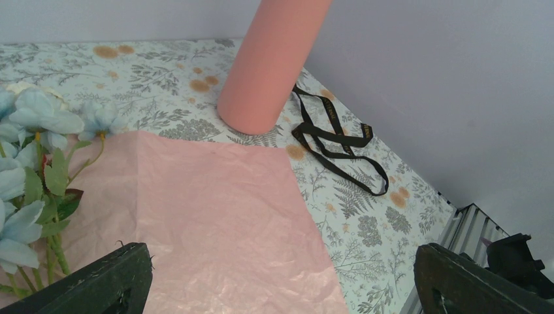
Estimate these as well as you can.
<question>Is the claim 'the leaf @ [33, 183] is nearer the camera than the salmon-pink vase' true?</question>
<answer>yes</answer>
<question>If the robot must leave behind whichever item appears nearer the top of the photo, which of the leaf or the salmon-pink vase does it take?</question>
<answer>the leaf</answer>
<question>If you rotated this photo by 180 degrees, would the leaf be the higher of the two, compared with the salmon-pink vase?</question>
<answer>yes</answer>
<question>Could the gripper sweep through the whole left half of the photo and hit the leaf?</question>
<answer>yes</answer>
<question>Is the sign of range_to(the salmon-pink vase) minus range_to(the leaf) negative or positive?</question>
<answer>positive</answer>
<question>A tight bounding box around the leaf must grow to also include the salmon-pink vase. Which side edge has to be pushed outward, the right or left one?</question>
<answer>right</answer>
